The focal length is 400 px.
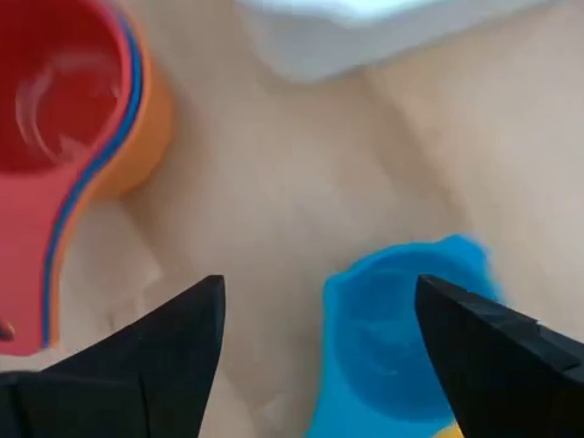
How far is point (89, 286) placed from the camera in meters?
0.190

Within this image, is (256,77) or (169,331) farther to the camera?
(256,77)

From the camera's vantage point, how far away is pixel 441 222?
194 mm

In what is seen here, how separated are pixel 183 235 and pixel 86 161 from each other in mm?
65

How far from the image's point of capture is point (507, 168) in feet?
0.646

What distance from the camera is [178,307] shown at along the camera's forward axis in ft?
0.267

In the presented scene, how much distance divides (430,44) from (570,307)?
0.487 feet

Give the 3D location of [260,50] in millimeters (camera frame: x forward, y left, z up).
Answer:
(198, 16, 85)

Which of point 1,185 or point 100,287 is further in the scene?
point 100,287

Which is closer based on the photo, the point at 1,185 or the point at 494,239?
the point at 1,185

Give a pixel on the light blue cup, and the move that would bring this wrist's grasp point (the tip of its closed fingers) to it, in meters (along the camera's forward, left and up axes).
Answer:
(397,335), offset (0.080, -0.041, -0.037)

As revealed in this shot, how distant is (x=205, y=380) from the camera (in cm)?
8.6

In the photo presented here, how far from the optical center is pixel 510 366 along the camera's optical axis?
6.9 cm

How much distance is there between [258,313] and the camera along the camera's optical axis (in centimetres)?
19.0

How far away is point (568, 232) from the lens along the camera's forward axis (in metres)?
0.195

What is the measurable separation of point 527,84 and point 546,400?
0.187 m

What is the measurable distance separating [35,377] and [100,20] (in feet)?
0.492

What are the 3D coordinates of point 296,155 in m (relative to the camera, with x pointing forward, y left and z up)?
(0.196, -0.002, 0.032)
